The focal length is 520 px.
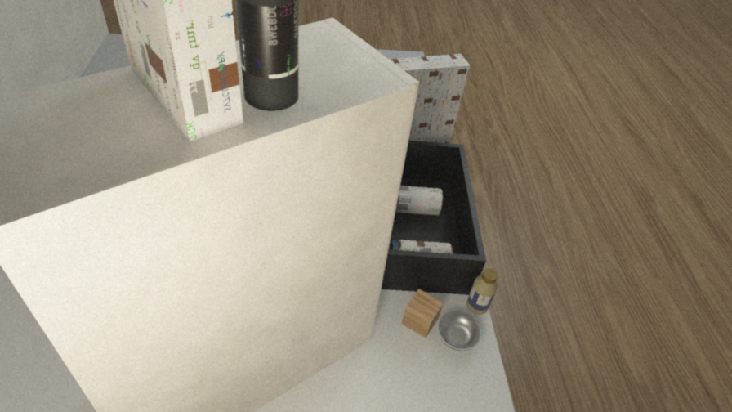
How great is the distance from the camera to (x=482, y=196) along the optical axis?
2.285 m

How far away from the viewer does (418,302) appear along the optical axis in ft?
3.402

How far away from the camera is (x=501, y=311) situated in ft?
6.103

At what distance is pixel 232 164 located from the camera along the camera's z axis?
20.45 inches

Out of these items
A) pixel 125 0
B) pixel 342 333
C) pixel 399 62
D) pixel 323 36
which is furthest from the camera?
pixel 399 62

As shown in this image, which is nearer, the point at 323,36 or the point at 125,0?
the point at 125,0

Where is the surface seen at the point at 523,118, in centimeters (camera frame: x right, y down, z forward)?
(83.8, -46.4, 274.9)

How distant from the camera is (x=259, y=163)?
54.1 centimetres

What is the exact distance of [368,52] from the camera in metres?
0.662

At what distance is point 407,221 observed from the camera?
4.167 ft

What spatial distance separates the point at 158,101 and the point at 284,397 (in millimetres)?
605

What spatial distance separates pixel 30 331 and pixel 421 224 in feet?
2.777

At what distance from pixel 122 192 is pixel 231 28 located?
17.6 cm

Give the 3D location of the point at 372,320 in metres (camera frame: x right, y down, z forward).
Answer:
(0.012, 0.217, 0.975)

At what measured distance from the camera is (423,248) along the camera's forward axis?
1131 millimetres

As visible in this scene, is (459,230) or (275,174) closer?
(275,174)

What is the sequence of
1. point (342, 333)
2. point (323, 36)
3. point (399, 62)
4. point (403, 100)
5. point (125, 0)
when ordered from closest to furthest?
point (125, 0) < point (403, 100) < point (323, 36) < point (342, 333) < point (399, 62)

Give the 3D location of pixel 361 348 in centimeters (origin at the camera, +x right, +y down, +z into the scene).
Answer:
(-0.9, 28.1, 101.6)

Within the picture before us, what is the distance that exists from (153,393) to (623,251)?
1971 mm

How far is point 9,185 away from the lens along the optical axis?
0.443 meters

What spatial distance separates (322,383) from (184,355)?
35.0cm

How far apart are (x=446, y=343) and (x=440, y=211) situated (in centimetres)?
35.5

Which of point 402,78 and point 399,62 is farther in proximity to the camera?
point 399,62
